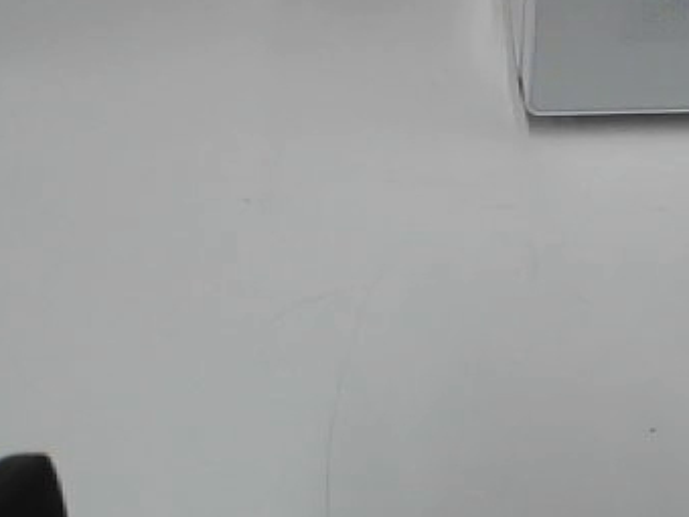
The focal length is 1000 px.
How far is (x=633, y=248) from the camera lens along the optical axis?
1.547ft

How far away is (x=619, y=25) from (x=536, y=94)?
0.056 meters

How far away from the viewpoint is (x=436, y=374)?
17.05 inches

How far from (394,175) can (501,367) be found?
0.134 metres

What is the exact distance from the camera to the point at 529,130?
1.755 ft

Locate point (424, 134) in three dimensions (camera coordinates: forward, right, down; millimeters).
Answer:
(540, 43, -67)

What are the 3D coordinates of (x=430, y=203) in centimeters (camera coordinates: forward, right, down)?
(50.4, 4.3, -2.8)

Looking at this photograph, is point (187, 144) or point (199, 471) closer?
point (199, 471)

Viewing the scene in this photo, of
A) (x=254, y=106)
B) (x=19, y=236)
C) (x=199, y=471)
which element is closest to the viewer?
(x=199, y=471)

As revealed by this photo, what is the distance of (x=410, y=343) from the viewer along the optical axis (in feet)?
1.464

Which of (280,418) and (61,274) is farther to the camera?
(61,274)

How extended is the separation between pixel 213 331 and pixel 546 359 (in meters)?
0.150

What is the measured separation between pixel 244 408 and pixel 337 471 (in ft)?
0.170

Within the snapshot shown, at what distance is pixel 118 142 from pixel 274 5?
144 millimetres

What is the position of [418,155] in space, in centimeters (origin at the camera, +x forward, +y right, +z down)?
(53.0, 3.9, -5.5)

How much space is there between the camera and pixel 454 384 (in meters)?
0.429

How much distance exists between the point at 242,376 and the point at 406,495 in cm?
9.4

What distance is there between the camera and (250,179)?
528 mm

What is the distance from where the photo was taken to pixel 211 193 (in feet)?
1.716

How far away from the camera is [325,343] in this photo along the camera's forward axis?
1.479ft

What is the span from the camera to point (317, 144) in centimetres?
54.2

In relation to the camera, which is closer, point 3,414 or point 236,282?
point 3,414

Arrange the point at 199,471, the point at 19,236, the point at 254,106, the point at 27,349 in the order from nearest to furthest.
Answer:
the point at 199,471
the point at 27,349
the point at 19,236
the point at 254,106
